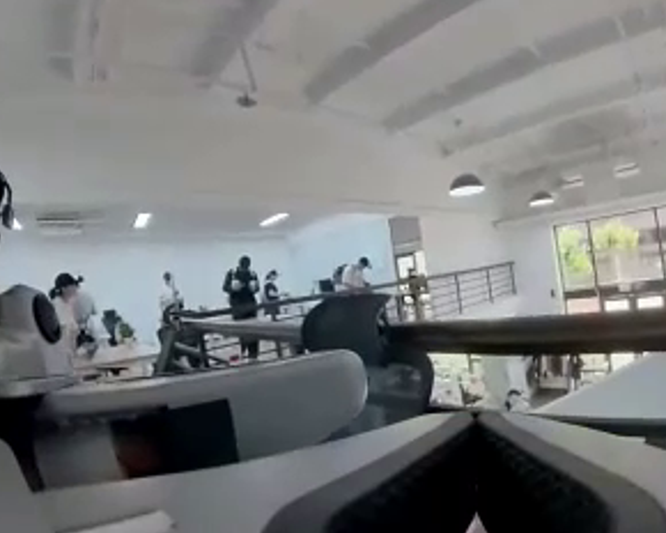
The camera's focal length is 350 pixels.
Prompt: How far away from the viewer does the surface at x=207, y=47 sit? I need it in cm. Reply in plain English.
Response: I'd estimate 339 centimetres.

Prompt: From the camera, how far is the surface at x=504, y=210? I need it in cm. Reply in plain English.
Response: It's 519 centimetres away.

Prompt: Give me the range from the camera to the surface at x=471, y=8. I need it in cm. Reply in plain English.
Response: It's about 272 centimetres away.

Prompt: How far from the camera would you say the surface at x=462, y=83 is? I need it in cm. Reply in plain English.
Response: That's 410 centimetres.

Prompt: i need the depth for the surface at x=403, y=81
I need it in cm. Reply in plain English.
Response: I'd say 422 centimetres.

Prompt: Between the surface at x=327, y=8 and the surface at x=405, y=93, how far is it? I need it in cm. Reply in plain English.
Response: That's roughly 187 centimetres.

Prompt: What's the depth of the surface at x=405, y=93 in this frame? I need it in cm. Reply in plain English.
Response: The surface at x=405, y=93 sits about 451 centimetres away.

